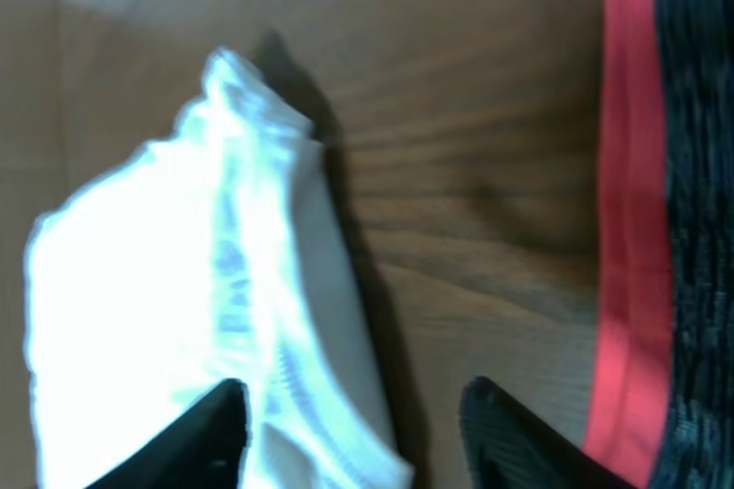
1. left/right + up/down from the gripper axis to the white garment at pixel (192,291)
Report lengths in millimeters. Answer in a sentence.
It's 64 millimeters left and 21 millimeters down in the gripper's frame.
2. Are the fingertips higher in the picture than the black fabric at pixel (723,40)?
No.
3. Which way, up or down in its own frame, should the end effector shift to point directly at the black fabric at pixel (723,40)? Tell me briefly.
You'd move up.
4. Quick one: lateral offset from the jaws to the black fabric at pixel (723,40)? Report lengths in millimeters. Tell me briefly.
That's 82 millimeters right.
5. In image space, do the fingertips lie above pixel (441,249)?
No.
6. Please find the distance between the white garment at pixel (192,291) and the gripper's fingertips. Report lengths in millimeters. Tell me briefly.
That's about 103 millimeters.
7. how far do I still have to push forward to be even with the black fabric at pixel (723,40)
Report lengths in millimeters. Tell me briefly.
About 36 millimeters, forward only.
